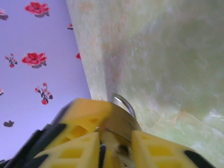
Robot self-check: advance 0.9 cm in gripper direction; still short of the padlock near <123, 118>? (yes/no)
yes

